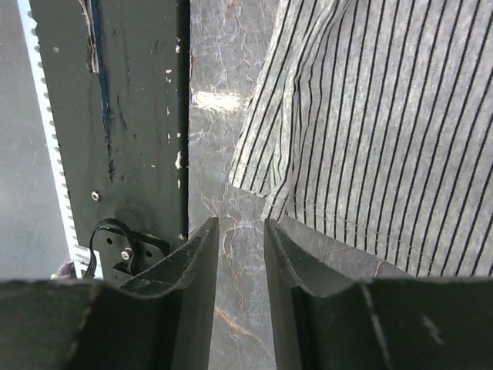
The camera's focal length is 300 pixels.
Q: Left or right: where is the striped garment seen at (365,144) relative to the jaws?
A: right
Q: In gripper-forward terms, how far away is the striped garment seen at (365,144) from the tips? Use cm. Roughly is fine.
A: 4
